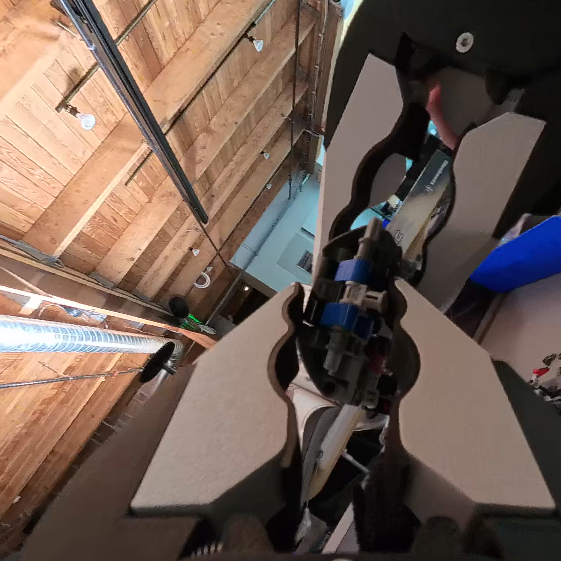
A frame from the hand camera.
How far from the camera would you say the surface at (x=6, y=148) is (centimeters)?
Somewhere near 316.0 cm.
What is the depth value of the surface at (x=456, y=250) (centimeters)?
That's 14.0 cm.
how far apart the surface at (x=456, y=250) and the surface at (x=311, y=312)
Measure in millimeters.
Just about 62 mm.
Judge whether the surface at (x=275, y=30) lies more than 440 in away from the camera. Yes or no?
no
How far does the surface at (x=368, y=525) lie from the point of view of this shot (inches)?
Roughly 12.6 in.
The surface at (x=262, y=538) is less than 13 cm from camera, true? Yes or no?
yes
